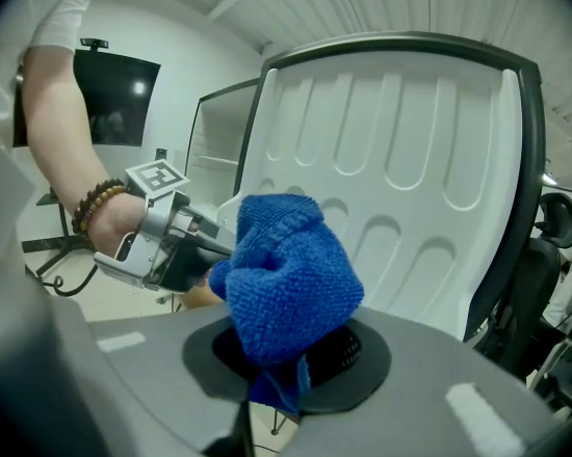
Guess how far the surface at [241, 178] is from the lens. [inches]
approx. 10.9 in

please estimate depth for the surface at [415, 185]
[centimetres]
approx. 11.7 cm

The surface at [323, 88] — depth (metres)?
approx. 0.159 m

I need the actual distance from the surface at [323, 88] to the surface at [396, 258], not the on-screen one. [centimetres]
approx. 22.5 cm

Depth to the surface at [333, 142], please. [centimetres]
approx. 16.6 cm

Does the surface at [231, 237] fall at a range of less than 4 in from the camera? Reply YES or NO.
NO

